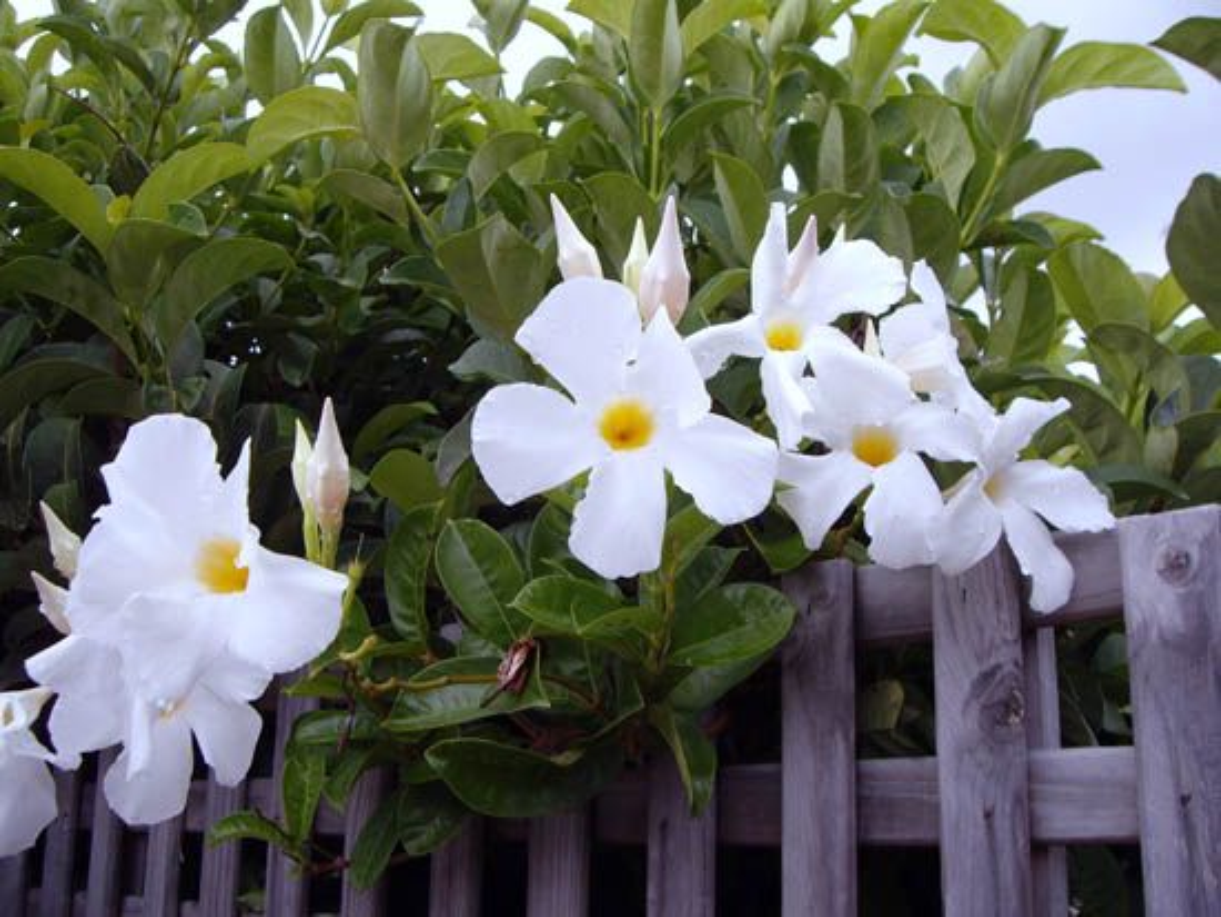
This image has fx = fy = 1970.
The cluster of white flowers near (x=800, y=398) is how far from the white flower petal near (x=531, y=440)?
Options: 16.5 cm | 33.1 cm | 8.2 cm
8.2 cm
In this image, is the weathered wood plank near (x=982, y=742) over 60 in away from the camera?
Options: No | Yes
No
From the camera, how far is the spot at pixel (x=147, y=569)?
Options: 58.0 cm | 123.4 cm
58.0 cm
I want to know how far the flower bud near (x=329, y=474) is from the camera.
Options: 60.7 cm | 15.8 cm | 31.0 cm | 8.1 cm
60.7 cm
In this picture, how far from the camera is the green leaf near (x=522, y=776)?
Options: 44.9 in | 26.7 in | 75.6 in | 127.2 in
26.7 in
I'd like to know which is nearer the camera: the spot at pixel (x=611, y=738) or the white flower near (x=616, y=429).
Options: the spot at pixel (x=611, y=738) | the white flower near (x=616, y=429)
the white flower near (x=616, y=429)
